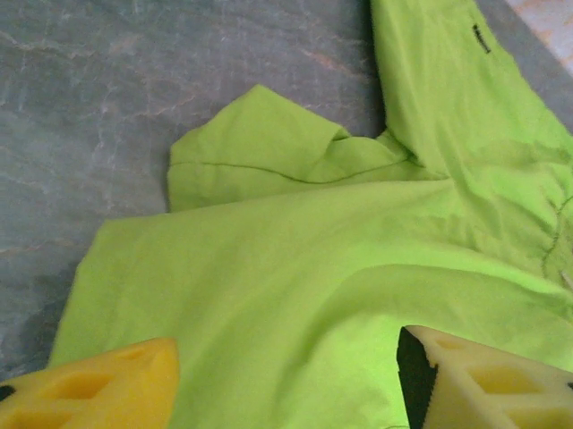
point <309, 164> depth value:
10.1 in.
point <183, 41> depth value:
9.6 in.
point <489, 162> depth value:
16.3 in.
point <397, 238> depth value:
10.4 in.
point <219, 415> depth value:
7.3 in.
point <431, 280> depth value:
11.3 in.
